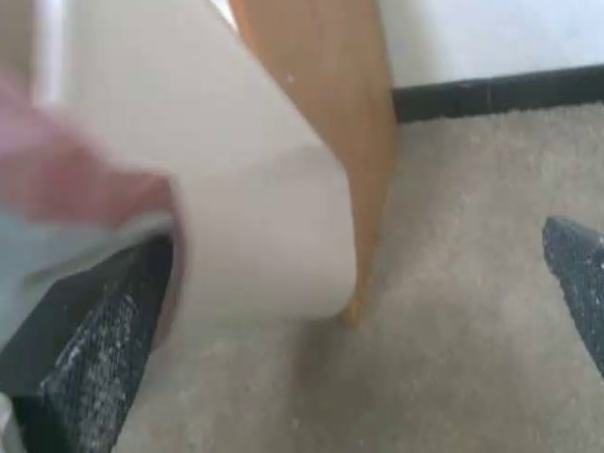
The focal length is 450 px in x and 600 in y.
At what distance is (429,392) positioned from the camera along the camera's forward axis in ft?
1.802

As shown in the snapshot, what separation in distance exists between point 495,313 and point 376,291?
0.164 metres

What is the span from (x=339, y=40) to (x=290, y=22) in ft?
0.419

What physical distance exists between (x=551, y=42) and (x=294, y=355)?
52.1cm

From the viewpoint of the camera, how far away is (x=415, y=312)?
61.0 centimetres

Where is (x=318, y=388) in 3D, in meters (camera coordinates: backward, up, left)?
(-0.603, -0.164, -0.022)

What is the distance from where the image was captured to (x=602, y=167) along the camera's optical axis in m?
0.623

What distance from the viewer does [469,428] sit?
1.676 ft

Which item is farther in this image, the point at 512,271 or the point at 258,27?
the point at 512,271

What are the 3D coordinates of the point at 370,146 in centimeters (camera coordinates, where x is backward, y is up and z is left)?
(-67.2, 9.0, -10.4)

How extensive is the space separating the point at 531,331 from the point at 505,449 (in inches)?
4.76

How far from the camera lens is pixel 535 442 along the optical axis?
48.1 centimetres

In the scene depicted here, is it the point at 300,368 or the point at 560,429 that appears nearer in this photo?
the point at 560,429

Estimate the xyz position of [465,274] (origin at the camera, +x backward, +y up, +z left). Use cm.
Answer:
(-61.5, -5.1, -22.8)

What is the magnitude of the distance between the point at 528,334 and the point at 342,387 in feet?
0.789

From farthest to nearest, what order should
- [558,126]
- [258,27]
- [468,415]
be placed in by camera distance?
[558,126]
[468,415]
[258,27]

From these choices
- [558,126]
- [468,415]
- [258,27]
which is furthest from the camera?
[558,126]

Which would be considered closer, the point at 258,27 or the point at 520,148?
the point at 258,27

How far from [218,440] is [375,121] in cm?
41.8

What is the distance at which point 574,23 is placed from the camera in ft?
2.065

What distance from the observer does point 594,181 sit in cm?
61.7

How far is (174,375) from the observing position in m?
0.689

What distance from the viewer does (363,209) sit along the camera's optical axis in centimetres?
64.2
